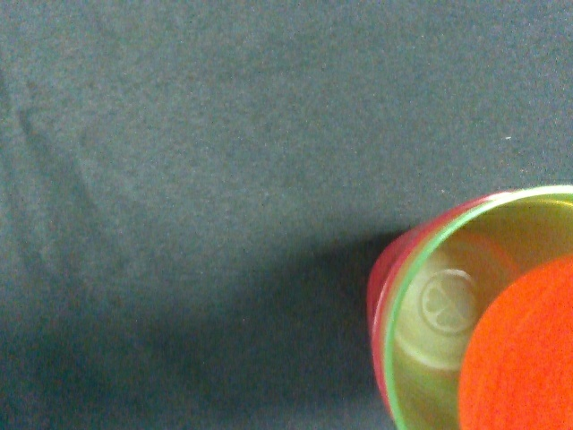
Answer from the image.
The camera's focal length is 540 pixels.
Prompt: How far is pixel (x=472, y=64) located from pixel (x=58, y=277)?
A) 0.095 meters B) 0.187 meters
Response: B

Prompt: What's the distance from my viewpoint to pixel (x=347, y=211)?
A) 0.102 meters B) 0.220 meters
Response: B

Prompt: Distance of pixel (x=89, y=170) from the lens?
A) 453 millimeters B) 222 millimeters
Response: B

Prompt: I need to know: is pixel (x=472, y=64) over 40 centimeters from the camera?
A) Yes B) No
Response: B

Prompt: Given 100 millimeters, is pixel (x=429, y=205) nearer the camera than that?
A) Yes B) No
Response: B

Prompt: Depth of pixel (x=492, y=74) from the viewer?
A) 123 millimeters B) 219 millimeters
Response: B

